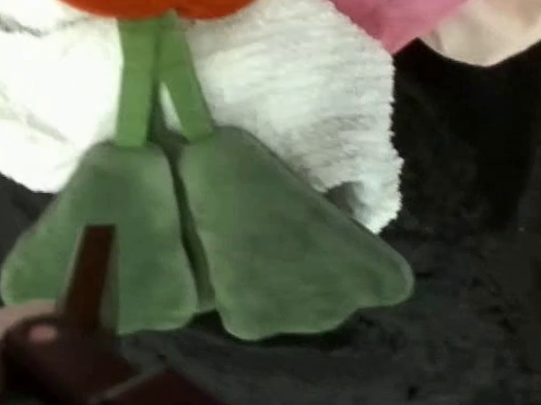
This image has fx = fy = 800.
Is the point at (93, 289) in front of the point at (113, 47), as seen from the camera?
Yes.
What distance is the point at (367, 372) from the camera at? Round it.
The camera is 36 cm from the point at (367, 372).
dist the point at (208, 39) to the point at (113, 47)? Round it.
Close to 3 cm.
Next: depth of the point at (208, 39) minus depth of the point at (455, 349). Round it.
About -12 cm.
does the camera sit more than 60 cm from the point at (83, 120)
No.
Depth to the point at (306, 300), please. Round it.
The camera is 26 cm from the point at (306, 300).
